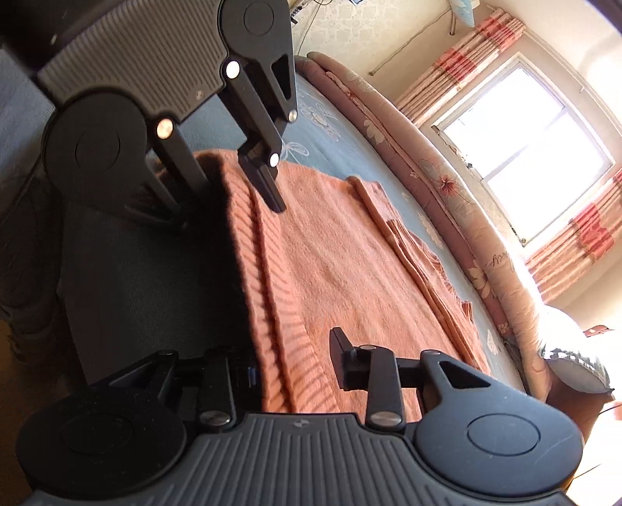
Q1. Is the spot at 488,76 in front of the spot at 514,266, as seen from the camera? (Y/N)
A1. N

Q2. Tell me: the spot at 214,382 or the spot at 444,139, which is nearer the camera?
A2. spot at 214,382

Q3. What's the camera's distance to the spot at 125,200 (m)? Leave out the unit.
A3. 0.096

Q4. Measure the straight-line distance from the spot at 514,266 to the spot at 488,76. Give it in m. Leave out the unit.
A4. 2.340

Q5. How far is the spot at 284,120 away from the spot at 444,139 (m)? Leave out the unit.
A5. 2.810

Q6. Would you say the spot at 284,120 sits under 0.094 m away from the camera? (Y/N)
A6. N

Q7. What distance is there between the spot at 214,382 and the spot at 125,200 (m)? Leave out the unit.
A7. 0.077

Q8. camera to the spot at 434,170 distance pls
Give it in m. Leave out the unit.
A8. 0.971

